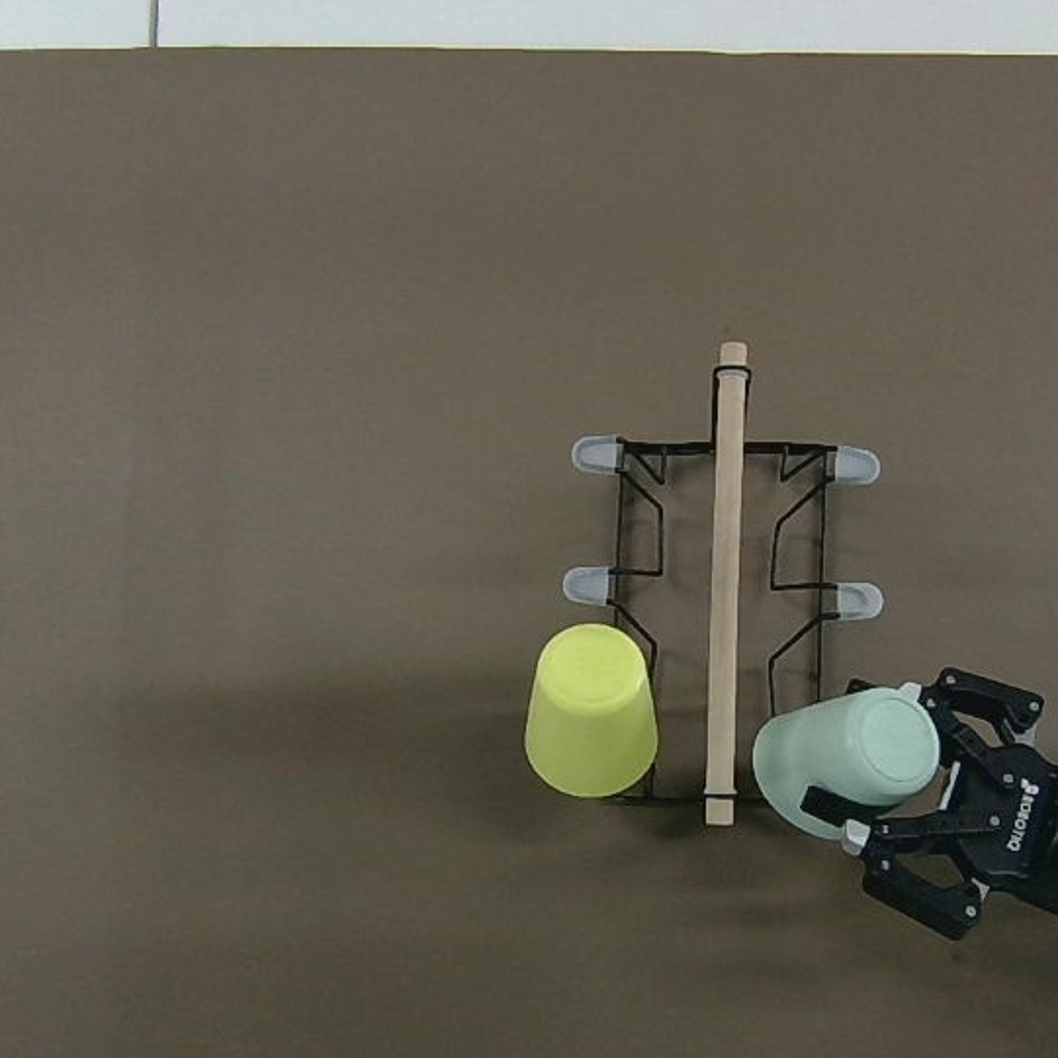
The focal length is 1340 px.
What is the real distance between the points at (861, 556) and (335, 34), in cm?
50.3
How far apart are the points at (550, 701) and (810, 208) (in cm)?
39.4
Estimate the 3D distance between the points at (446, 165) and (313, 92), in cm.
10.2
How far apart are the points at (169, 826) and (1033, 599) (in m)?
0.565
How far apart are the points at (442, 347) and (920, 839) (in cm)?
45.1
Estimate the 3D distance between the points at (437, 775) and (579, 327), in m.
0.305
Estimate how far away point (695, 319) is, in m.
0.883
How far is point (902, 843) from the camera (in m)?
0.686
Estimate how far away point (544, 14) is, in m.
0.906
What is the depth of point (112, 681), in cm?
84.8
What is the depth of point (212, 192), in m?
0.888
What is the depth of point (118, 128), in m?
0.890
